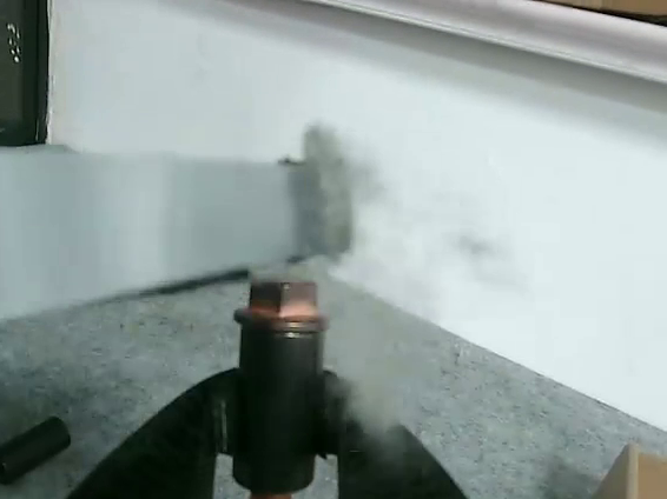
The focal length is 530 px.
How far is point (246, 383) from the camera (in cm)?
10.6
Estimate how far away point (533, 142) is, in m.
0.408
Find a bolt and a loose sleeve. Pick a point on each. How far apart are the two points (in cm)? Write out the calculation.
Bolt: at (284, 300), depth ≈ 10.5 cm
Loose sleeve: at (28, 447), depth ≈ 25.3 cm
Gap in the image plane ≈ 14.7 cm
Depth gap = 25.3 - 10.5 = 14.8 cm
Straight-line distance = √(gap in the image plane² + depth gap²) = √(14.7² + 14.8²) = 20.9 cm
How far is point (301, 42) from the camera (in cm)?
48.5
